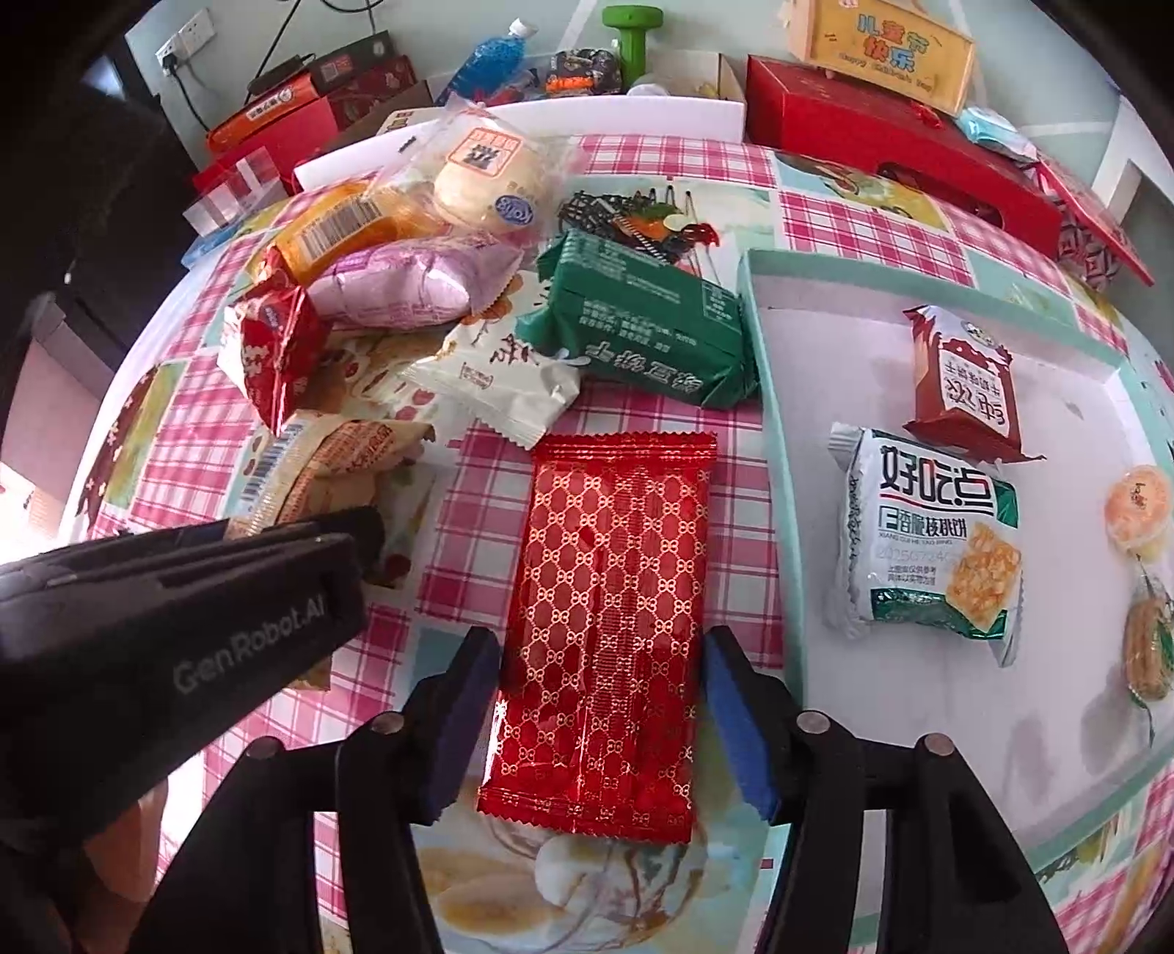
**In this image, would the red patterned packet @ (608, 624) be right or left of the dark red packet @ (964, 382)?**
left

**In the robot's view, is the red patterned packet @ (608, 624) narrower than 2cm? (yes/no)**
no

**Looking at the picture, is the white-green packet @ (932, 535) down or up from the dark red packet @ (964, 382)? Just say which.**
down

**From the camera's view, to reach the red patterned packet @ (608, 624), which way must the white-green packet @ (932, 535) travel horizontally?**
left

